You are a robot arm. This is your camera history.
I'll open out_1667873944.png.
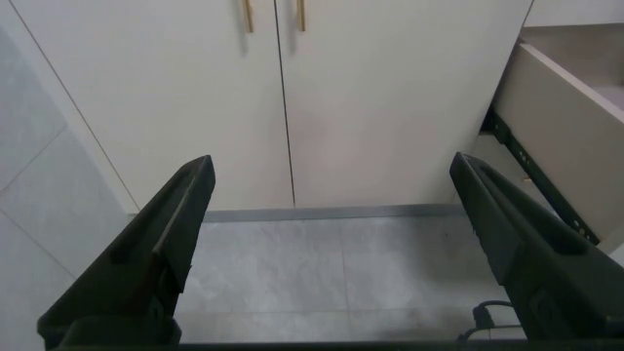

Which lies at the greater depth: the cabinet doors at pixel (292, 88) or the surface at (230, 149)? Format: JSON {"value": "surface at (230, 149)"}
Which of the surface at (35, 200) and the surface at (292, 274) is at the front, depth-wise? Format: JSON {"value": "surface at (35, 200)"}
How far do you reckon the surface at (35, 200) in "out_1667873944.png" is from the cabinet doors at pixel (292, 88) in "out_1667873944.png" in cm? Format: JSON {"value_cm": 47.7}
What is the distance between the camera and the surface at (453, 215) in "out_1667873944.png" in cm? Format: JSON {"value_cm": 94.4}
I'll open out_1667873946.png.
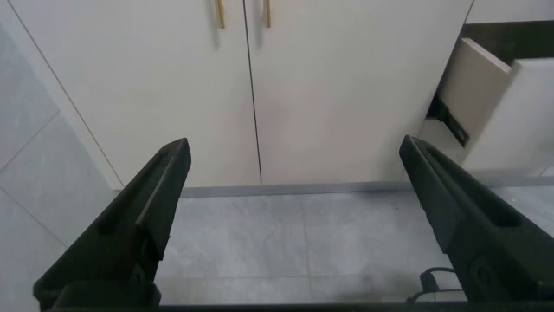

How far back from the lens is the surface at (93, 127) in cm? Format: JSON {"value_cm": 63.9}
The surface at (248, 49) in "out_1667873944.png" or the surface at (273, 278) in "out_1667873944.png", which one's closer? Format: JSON {"value": "surface at (248, 49) in \"out_1667873944.png\""}
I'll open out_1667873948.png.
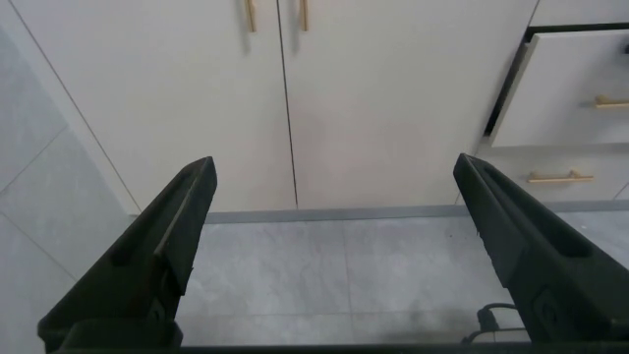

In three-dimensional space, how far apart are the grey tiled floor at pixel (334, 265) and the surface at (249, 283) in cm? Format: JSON {"value_cm": 23.1}
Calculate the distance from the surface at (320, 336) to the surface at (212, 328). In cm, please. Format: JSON {"value_cm": 25.9}
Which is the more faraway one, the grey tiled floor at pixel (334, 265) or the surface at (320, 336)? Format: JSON {"value": "grey tiled floor at pixel (334, 265)"}
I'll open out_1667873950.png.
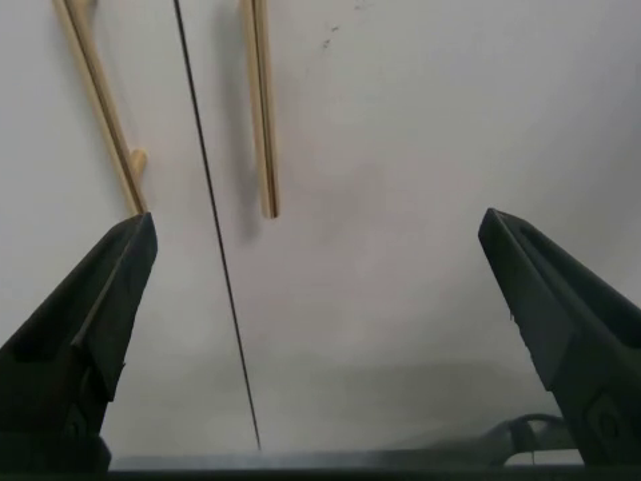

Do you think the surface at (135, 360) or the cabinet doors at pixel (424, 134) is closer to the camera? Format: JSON {"value": "cabinet doors at pixel (424, 134)"}
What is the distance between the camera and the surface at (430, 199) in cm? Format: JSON {"value_cm": 26.9}
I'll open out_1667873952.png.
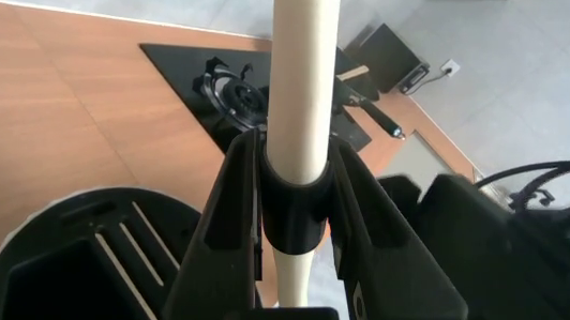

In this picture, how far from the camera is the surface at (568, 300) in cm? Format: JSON {"value_cm": 13.7}
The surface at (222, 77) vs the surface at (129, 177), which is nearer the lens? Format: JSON {"value": "surface at (129, 177)"}
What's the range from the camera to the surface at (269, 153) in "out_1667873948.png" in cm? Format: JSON {"value_cm": 69.6}
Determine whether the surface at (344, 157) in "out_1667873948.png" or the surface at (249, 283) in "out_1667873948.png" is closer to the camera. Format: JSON {"value": "surface at (344, 157) in \"out_1667873948.png\""}
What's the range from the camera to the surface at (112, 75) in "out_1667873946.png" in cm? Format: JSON {"value_cm": 55.5}
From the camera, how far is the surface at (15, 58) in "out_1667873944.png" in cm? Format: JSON {"value_cm": 48.8}
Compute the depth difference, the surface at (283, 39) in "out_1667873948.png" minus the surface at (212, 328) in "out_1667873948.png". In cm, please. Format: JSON {"value_cm": -22.5}
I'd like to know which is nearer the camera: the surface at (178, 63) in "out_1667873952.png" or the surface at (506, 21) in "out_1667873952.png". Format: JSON {"value": "surface at (178, 63) in \"out_1667873952.png\""}
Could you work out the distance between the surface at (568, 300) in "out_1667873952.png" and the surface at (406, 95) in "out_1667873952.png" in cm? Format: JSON {"value_cm": 192.0}
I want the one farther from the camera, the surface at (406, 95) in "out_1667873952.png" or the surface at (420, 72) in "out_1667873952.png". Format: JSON {"value": "surface at (406, 95) in \"out_1667873952.png\""}
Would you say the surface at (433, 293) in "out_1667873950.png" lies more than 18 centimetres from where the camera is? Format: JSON {"value": true}
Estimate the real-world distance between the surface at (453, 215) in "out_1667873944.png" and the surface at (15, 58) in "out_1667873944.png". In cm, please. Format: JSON {"value_cm": 105.4}
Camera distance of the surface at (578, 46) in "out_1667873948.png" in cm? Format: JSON {"value_cm": 55.5}
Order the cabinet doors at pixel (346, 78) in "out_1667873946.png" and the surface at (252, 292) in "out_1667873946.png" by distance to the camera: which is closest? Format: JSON {"value": "cabinet doors at pixel (346, 78) in \"out_1667873946.png\""}
